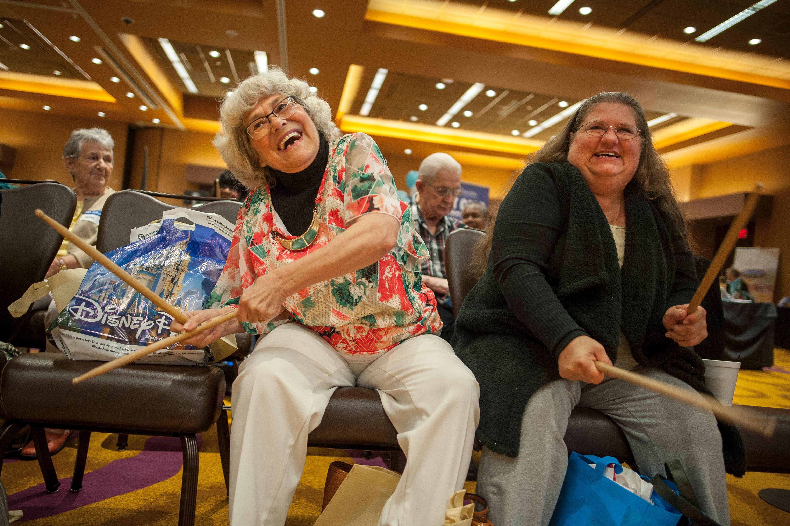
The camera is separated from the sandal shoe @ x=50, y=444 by 6.2 ft.
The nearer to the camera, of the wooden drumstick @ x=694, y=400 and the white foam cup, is the wooden drumstick.
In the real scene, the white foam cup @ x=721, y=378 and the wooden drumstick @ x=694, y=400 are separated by 1.5 ft, point to point.
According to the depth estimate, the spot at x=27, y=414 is 3.9 ft from the camera.
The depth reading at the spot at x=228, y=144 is 4.9 ft.
